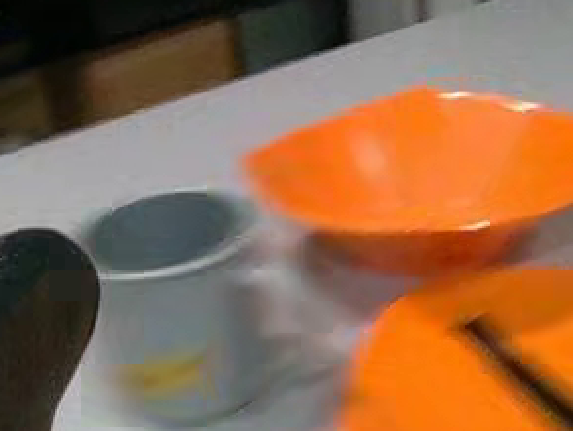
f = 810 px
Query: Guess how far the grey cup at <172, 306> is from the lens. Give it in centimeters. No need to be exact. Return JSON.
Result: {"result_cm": 31}
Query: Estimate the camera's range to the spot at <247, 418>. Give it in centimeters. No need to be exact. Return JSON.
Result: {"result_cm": 34}
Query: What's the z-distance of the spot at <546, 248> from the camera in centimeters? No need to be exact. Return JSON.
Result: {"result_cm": 43}
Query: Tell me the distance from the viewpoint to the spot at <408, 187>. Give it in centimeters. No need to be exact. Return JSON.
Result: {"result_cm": 48}
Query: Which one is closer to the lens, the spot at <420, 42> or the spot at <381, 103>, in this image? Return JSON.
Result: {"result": "spot at <381, 103>"}
